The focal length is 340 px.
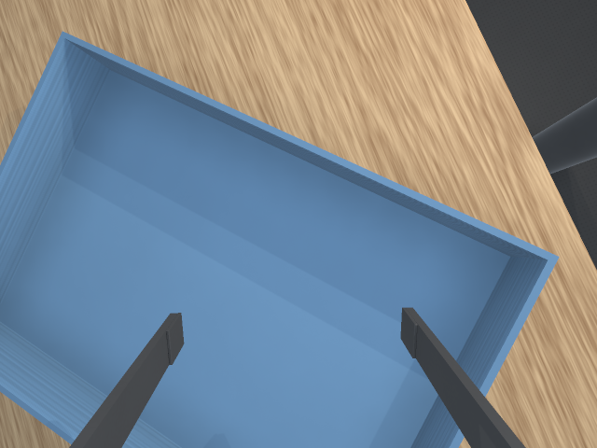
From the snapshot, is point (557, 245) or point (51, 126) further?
point (51, 126)

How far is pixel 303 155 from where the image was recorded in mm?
211

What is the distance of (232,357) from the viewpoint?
23.2 cm

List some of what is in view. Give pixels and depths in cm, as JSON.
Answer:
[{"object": "tray", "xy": [240, 271], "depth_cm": 23.4}]

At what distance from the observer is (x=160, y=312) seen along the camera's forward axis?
0.243 m

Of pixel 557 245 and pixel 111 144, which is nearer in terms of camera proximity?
pixel 557 245

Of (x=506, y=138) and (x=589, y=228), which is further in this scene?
(x=589, y=228)

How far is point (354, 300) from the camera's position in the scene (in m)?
0.219

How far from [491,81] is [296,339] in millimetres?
205

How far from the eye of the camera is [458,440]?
6.53 inches

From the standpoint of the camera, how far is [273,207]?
0.232m

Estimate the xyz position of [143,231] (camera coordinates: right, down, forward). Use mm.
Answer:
(-113, 5, 249)

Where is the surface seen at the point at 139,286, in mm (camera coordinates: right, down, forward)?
(-115, 45, 247)

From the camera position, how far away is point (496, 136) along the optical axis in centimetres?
21.2

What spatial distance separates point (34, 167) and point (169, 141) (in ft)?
0.310

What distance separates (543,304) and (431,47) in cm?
17.3

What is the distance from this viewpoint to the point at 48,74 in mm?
221

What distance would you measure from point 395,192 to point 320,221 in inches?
2.27
